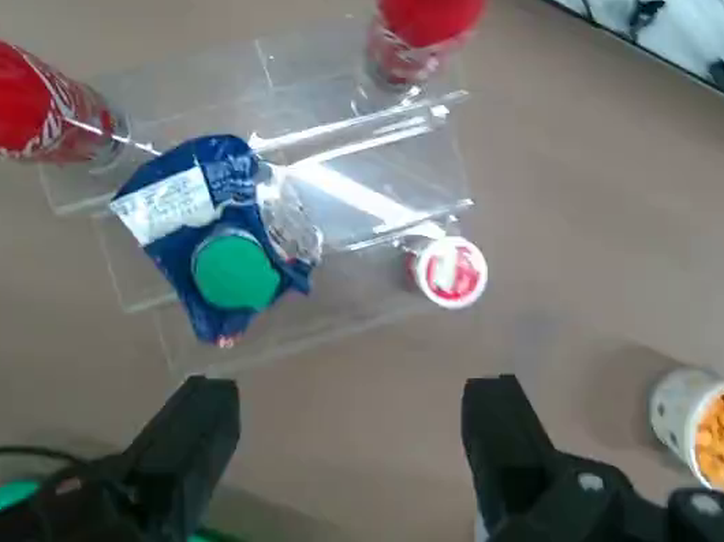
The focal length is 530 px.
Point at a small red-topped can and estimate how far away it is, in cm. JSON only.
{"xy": [448, 268], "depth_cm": 41.5}
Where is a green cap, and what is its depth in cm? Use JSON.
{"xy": [237, 276], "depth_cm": 22.4}
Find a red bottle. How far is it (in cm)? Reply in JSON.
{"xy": [430, 3], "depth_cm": 23.3}
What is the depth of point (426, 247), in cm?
41.7
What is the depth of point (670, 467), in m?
0.570
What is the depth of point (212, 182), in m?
0.218
